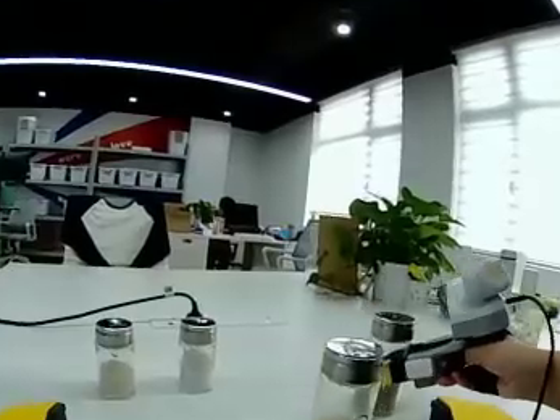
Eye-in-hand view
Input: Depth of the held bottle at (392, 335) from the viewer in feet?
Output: 1.2
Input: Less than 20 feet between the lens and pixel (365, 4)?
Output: yep
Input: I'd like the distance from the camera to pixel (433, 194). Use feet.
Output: 8.9
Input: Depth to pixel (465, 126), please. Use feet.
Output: 8.2
